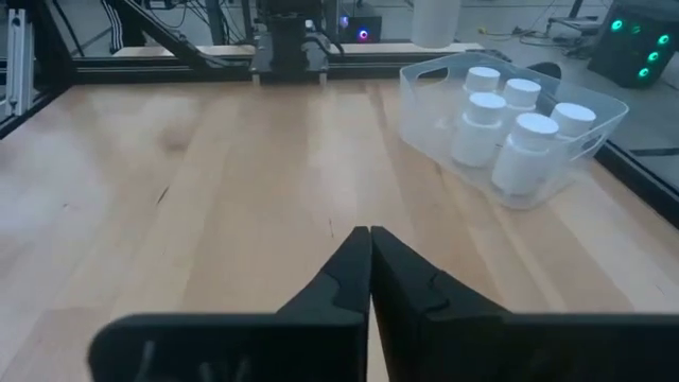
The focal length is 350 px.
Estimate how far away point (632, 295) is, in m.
0.261
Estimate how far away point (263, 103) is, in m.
0.510
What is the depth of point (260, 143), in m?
0.422
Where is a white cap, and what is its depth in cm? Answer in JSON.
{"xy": [574, 117], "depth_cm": 32.5}
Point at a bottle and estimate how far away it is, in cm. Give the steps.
Pixel: (522, 165)
Opposite edges: (511, 194), (543, 116)
Apparent size = √((543 − 511)² + (194 − 116)²) = 84 px
Physical size ≈ 7.8 cm
Depth = focal length × physical size ÷ apparent size = 350 × 7.8 ÷ 84 = 32.5 cm
